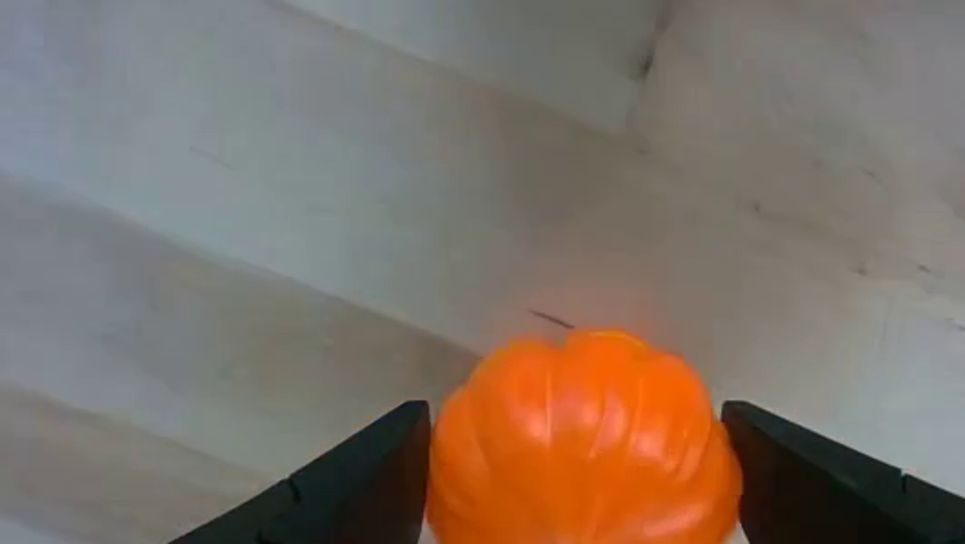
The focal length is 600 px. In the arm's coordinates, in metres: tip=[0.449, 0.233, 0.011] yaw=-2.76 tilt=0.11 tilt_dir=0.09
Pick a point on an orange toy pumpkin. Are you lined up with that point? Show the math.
Orange toy pumpkin: pixel (584, 477)
Going straight down, the gripper lands at: (592, 427)
Error right in the picture ~ -0.001 m
Error up in the picture ~ 0.004 m
Picture right, in the arm's axes = (cos(yaw), sin(yaw)) = (cos(-2.76), sin(-2.76)) = (-0.928, -0.372)
Picture up, in the arm's axes = (-sin(yaw), cos(yaw)) = (0.372, -0.928)
Move = error right * picture right + error up * picture up = -0.001 * (-0.928, -0.372) + 0.004 * (0.372, -0.928) = (0.002, -0.003) m
New position = tip + move = (0.449, 0.233) + (0.002, -0.003) = (0.451, 0.230) m
Length of the move = sqrt(0.002**2 + (-0.003)**2) = 0.004 m
Lined up (within 0.02 m)? 0.004 < 0.02, so yes
